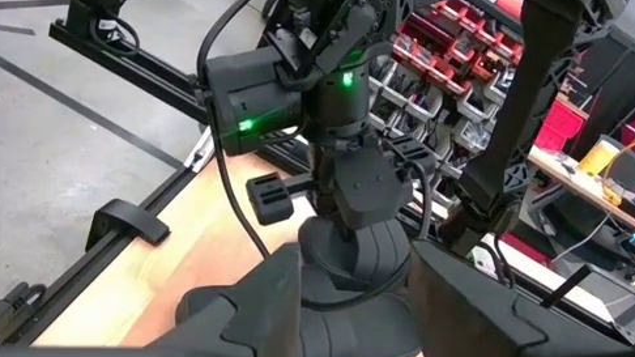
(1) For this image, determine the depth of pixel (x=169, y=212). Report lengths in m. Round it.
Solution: 0.42 m
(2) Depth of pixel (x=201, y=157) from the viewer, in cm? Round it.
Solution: 50 cm
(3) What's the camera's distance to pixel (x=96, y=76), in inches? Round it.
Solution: 83 in
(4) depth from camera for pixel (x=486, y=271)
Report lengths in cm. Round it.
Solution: 61 cm
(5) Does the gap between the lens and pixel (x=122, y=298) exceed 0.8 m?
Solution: no
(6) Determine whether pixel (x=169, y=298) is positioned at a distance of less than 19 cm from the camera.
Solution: no
